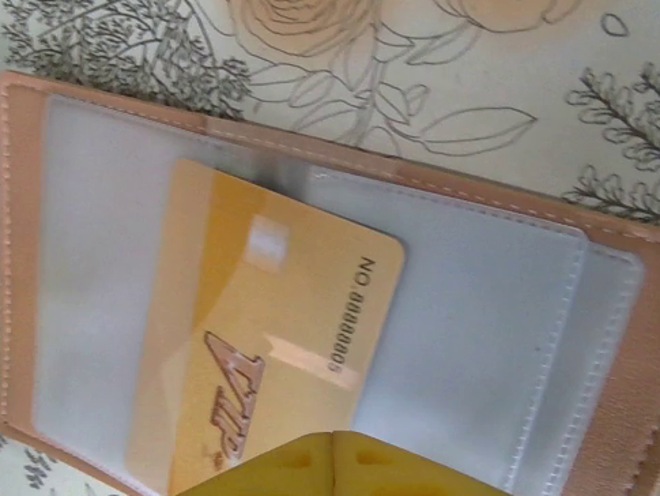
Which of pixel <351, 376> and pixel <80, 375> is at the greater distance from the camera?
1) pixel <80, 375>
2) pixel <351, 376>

1) pixel <80, 375>

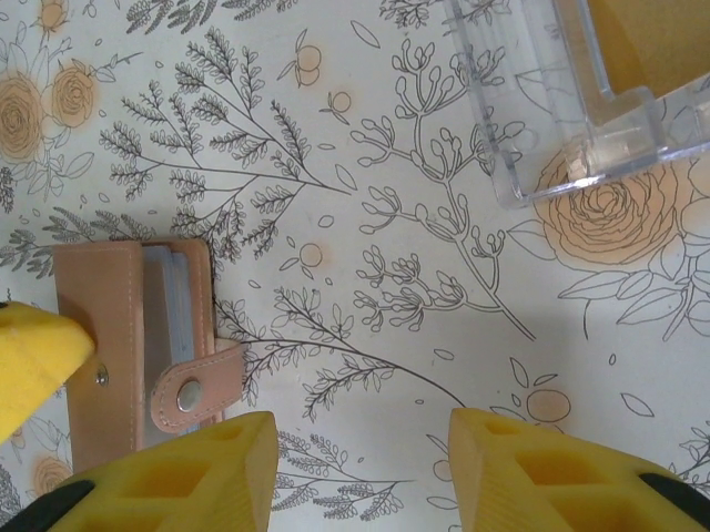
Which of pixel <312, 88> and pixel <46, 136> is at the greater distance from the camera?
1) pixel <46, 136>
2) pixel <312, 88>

1) pixel <46, 136>

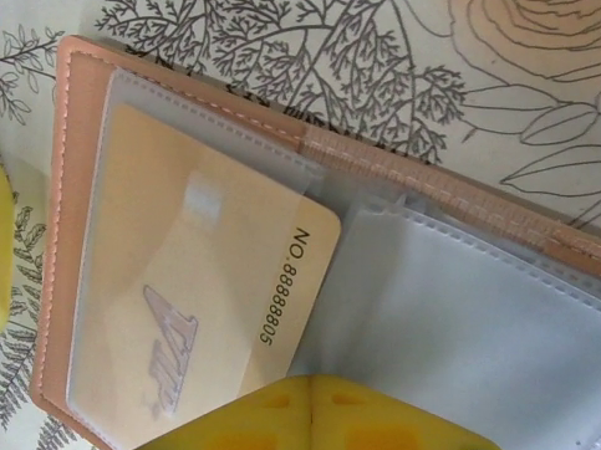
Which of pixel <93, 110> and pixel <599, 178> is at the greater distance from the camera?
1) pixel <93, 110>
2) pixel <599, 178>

1) pixel <93, 110>

